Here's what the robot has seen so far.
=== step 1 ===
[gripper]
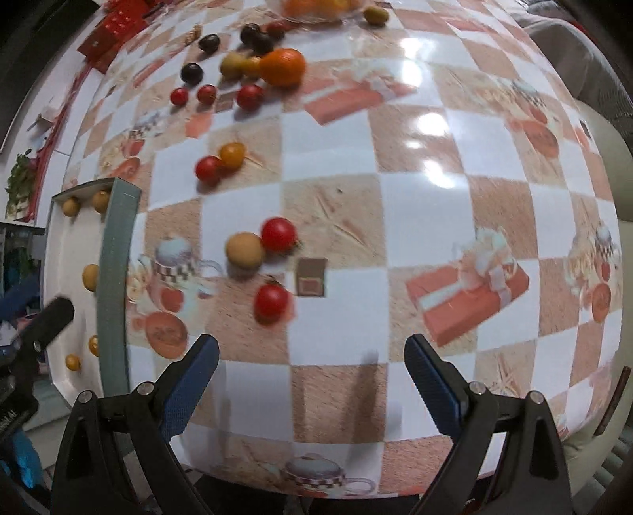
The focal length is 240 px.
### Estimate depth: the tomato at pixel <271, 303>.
roughly 5.7 inches

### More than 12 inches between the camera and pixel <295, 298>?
no

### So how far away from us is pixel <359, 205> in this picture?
roughly 6.0 inches

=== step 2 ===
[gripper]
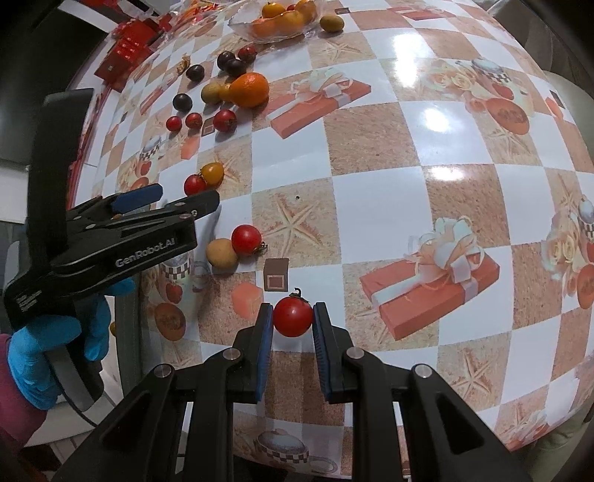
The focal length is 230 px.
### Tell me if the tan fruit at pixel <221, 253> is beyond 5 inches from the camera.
yes

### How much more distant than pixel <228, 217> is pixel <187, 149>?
roughly 1.2 inches

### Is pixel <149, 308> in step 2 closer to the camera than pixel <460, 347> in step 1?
no

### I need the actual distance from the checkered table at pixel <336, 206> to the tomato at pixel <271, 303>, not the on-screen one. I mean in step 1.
roughly 2.9 inches

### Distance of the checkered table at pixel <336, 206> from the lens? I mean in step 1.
roughly 6.1 inches

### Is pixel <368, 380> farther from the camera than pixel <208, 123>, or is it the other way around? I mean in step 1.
pixel <208, 123>

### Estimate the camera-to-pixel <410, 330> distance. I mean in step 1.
roughly 5.7 inches

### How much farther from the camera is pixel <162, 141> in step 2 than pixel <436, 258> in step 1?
3.8 inches

